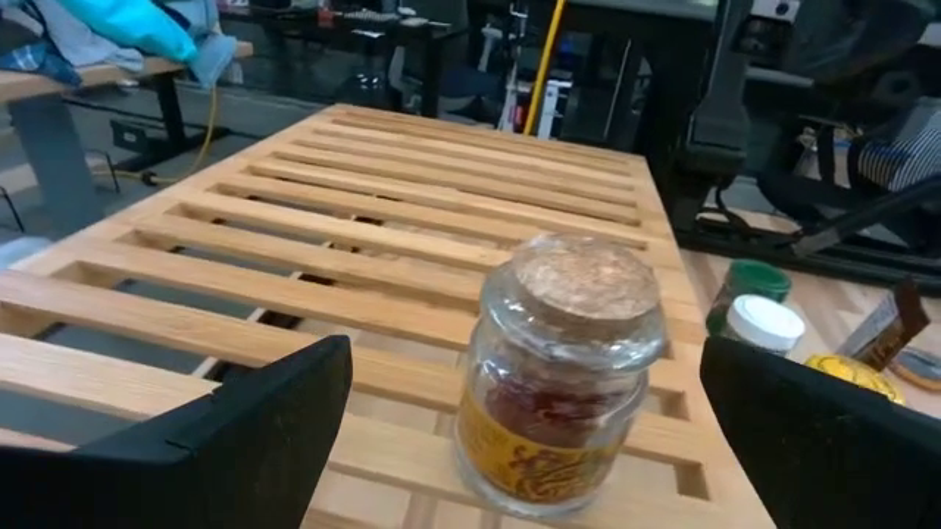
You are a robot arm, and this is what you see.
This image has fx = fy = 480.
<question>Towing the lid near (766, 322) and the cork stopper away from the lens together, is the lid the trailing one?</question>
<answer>no</answer>
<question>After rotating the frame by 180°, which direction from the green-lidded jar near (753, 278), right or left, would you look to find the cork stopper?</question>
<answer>right</answer>
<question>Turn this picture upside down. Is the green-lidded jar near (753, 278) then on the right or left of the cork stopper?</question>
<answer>left</answer>
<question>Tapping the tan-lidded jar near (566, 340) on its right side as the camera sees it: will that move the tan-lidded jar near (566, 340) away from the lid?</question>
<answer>yes</answer>
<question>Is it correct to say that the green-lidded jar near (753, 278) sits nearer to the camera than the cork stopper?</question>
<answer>no</answer>
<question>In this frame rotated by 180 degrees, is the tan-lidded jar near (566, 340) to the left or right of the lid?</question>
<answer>right</answer>
